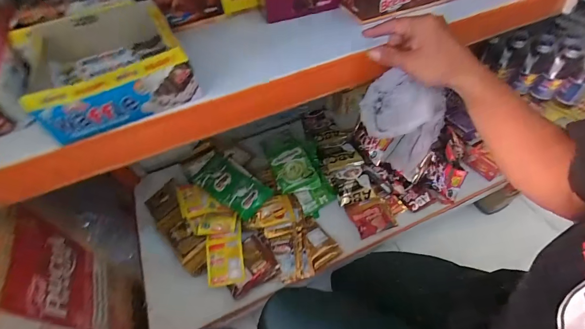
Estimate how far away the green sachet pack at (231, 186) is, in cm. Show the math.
Endpoints: (200, 162), (261, 207)
Actual size ≈ 18.2 cm
Size in pixels = √((261 − 200)² + (207 − 162)²) = 76 px
Focal length ≈ 290 px
Depth = focal length × actual size ÷ size in pixels = 290 × 18.2 ÷ 76 = 69.4 cm
